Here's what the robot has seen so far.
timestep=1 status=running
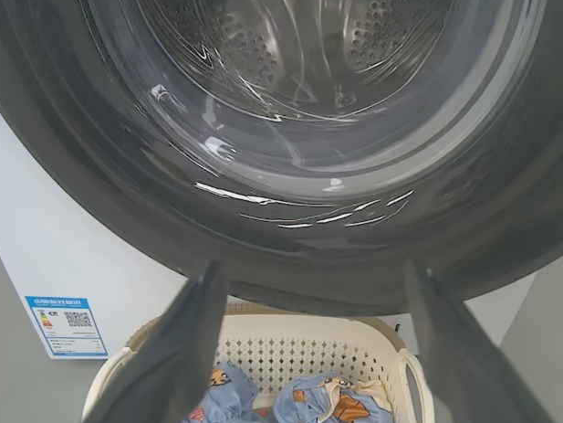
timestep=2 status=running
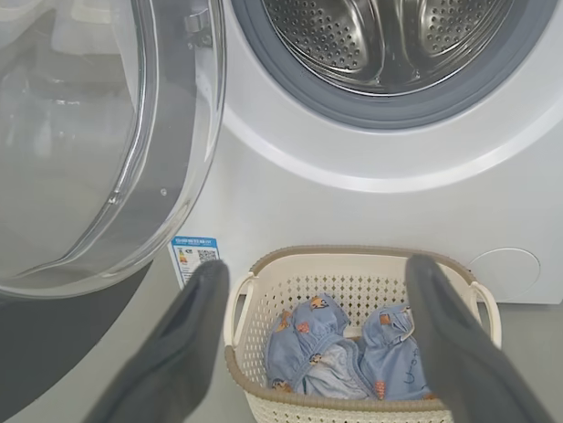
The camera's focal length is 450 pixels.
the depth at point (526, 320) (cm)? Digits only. 63.4
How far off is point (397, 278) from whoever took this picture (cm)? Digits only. 59.8
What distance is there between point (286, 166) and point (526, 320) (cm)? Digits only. 41.9
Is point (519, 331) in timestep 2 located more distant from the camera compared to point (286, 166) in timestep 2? yep
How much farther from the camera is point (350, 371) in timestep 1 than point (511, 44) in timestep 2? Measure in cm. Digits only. 8.2
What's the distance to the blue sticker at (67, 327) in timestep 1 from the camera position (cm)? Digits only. 53.9
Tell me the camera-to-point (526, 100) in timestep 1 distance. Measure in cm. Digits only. 33.1
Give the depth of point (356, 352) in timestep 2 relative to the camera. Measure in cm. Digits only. 55.8
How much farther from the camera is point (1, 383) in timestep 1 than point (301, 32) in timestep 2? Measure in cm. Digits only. 9.1
